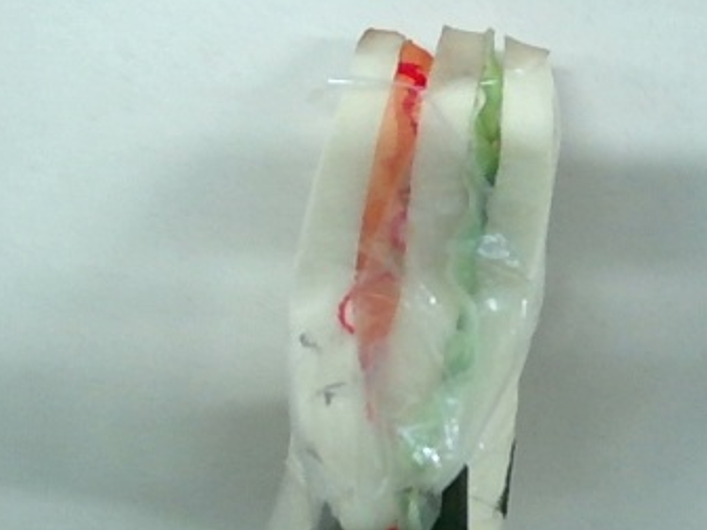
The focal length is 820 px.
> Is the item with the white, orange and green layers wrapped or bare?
It is wrapped in clear plastic.
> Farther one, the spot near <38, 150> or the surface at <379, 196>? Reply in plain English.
I think the spot near <38, 150>.
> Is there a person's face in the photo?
No, there's no face in view.
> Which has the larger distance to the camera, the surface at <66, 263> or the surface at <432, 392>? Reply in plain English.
The more distant is the surface at <66, 263>.
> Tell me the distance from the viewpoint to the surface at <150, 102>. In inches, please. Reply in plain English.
It's 8.9 inches away.
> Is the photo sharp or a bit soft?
The photo is a bit soft and blurry, without much fine detail.
